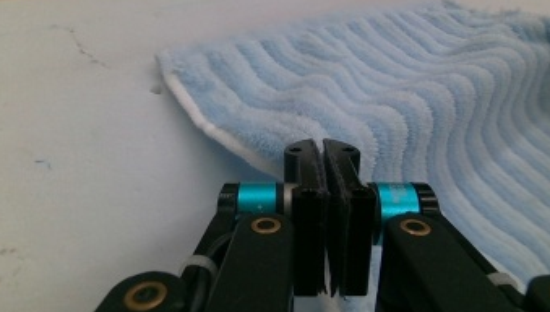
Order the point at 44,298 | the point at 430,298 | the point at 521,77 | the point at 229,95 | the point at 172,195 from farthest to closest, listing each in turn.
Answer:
the point at 521,77 → the point at 229,95 → the point at 172,195 → the point at 44,298 → the point at 430,298

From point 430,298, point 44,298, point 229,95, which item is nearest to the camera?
point 430,298

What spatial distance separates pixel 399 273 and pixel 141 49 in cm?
17.6

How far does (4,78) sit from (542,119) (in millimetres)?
302

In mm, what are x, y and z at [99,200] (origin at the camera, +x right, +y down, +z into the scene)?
(-65, 17, 133)

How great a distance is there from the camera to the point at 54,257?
118 mm

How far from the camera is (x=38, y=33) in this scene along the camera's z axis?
182 mm

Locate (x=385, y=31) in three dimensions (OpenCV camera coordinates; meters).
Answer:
(0.075, -0.085, 0.237)

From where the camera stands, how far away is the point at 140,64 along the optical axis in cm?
18.3

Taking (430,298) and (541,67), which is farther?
(541,67)

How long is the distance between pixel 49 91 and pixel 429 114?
0.582 ft

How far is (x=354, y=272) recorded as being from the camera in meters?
0.079

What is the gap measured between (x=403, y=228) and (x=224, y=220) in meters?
0.038

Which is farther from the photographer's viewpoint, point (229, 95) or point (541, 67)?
point (541, 67)

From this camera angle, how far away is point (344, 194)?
0.079 m

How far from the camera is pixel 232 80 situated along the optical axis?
181 mm

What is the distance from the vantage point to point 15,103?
0.152 metres

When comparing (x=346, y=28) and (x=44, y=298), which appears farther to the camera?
(x=346, y=28)

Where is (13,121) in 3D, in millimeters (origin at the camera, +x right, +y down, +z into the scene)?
(-108, -14, 147)

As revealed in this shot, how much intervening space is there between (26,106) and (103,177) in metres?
0.051

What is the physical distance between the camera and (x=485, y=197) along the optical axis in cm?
17.3

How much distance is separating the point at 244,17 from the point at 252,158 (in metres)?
0.130

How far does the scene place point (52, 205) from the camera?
0.422ft
